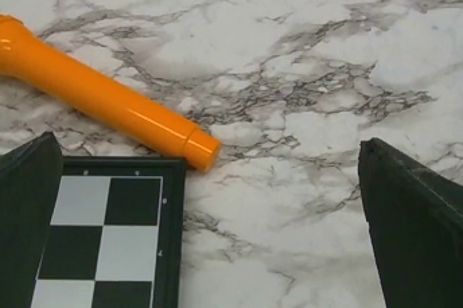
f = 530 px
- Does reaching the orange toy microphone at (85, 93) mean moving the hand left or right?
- left
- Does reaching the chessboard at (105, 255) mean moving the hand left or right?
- left
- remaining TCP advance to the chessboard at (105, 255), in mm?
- 49 mm
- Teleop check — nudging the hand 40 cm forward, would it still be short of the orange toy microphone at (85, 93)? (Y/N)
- N
